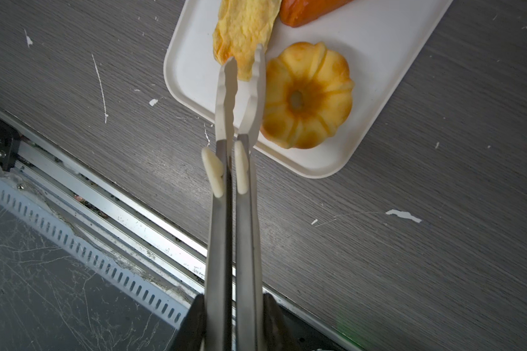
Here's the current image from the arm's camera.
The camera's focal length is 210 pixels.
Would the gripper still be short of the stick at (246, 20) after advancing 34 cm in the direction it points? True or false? false
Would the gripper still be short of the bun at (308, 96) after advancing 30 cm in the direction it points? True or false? false
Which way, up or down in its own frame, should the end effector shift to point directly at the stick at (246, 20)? Move up.
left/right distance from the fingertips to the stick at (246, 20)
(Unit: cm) From here, 1.4 cm right.
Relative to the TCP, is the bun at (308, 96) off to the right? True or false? true
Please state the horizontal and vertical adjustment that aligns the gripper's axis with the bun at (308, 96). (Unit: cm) Move 6.9 cm right and 6.7 cm up.
